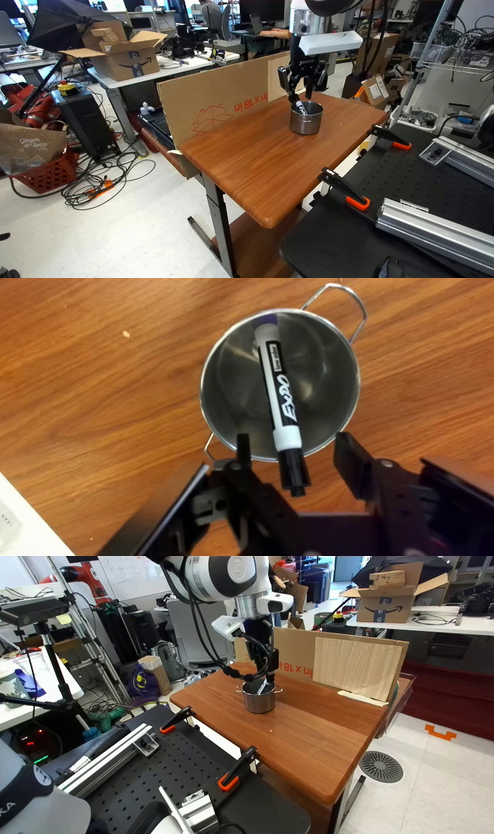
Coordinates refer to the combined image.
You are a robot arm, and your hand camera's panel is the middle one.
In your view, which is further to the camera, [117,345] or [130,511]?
[130,511]

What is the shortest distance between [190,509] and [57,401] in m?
0.20

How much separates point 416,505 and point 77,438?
0.871ft

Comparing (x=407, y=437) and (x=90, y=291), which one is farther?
(x=407, y=437)

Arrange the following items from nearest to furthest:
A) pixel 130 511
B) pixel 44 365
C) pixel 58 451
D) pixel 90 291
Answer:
1. pixel 90 291
2. pixel 44 365
3. pixel 58 451
4. pixel 130 511

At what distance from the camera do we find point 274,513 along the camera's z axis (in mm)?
87

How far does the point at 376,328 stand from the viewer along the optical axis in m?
0.21

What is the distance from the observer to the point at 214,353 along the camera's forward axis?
6.65 inches

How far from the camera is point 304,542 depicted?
7.3 centimetres

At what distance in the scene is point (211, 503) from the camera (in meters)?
0.12

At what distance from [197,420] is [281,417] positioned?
0.319ft

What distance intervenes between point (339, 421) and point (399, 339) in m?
0.09

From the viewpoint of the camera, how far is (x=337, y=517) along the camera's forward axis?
0.10 m

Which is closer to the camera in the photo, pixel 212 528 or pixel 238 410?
pixel 238 410

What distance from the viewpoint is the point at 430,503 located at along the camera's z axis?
11.5 cm

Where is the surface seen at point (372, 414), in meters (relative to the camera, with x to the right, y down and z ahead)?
(0.107, -0.002, 0.240)

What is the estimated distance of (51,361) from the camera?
0.23m

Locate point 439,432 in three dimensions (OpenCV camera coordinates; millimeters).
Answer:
(167, 13, 244)

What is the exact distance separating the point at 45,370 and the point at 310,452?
221 mm

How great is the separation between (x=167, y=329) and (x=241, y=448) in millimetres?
125

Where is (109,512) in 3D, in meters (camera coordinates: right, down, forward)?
(-0.141, 0.097, 0.290)

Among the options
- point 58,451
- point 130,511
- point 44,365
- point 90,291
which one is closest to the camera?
point 90,291

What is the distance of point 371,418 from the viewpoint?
241 mm
